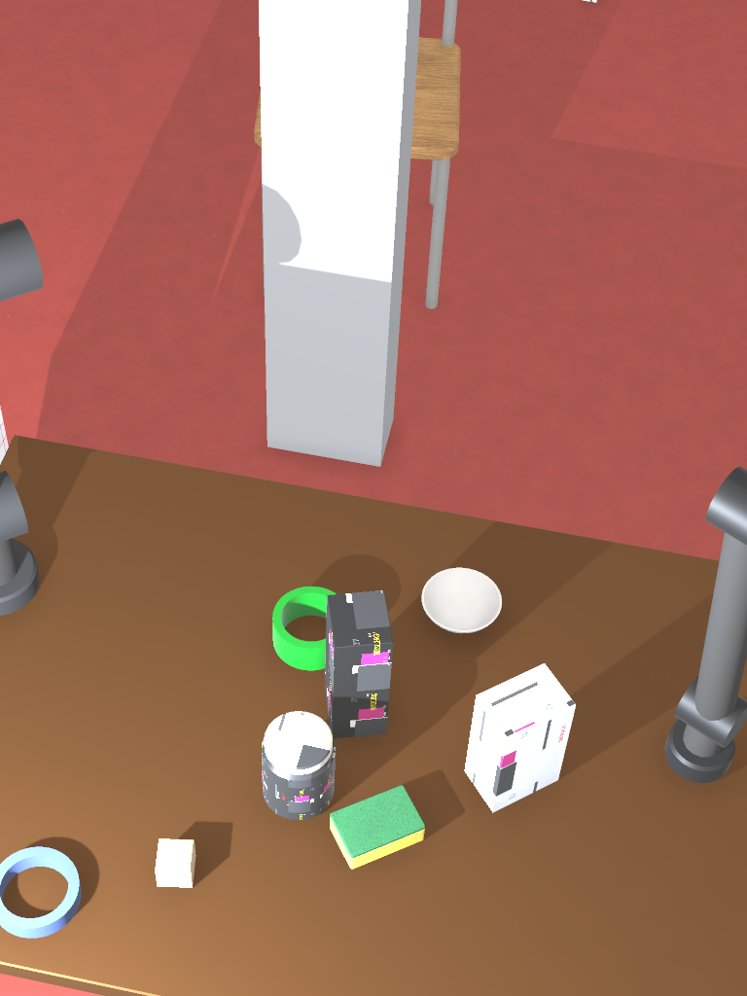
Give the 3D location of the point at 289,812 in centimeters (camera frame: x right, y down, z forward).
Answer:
(-9.8, 36.7, 189.1)

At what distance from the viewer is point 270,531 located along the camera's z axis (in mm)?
2194

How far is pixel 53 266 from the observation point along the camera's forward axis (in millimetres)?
3845

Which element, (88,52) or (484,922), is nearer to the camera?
(484,922)

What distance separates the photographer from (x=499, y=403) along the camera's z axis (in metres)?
3.60

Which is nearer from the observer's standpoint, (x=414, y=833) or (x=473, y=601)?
(x=414, y=833)

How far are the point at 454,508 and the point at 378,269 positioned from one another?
23.38 inches

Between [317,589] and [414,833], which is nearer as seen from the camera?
[414,833]

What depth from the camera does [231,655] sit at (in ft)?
6.76

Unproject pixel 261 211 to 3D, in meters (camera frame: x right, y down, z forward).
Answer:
(-0.277, -0.707, 4.003)

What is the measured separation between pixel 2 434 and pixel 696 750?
3.466 ft

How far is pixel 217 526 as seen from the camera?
2196 mm

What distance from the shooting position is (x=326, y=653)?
1962 mm

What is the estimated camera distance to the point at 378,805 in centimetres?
188.9

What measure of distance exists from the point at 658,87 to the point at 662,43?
212 millimetres

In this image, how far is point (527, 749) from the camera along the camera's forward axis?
1850 millimetres

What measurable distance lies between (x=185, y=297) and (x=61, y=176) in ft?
1.81
